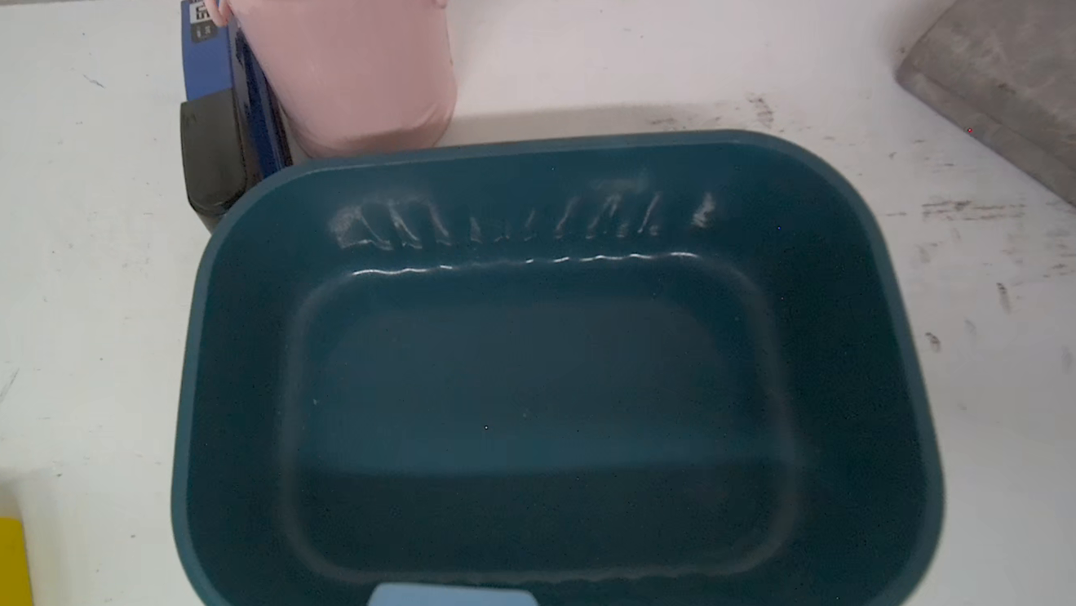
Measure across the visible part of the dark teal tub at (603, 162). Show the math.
Real size ≈ 24.7 cm
Edges: (178, 410), (924, 382)
Size in pixels = sqrt((924 - 178)^2 + (410 - 382)^2) = 747 px
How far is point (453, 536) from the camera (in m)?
0.231
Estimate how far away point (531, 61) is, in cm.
29.7
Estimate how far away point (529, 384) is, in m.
0.246
